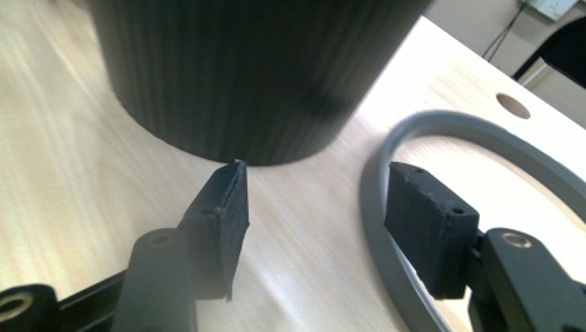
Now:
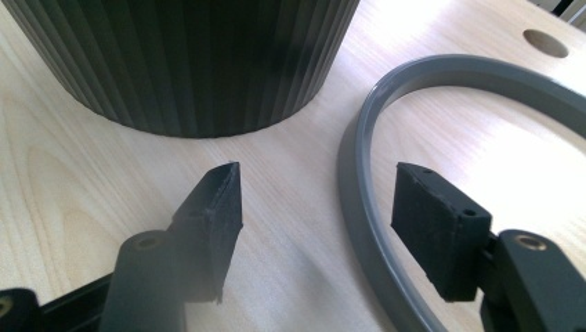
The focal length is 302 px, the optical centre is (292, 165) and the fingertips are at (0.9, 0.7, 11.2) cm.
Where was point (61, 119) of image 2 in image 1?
[125, 139]
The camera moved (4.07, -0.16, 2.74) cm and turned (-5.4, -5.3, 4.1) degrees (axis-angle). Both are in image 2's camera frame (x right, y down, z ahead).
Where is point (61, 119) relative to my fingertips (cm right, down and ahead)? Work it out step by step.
Match in image 1: (125, 139)
Lens distortion: small
Without the rotation = (125, 139) rotated by (5.4, 5.3, -4.1) degrees = (156, 123)
Disparity in x = 156 − 61 = 95 px
Pixels from centre = 156 − 292 = -136 px
Depth = (focal length × move right − pixels from centre × move ahead) ÷ disparity = (302 × 4.07 − (-136) × 2.74) ÷ 95 = (1229.14 − (-372.64)) ÷ 95 = 1601.78 ÷ 95 = 16.9 cm
Right of the camera ≈ -13.1 cm
Down from the camera ≈ -2.6 cm
Offset = (right, down, depth) − fingertips = (-13.1, -2.6, 16.9) − (0.9, 0.7, 11.2) = (-14.0, -3.3, 5.7) cm
Would the fingertips close on that exact spot? no
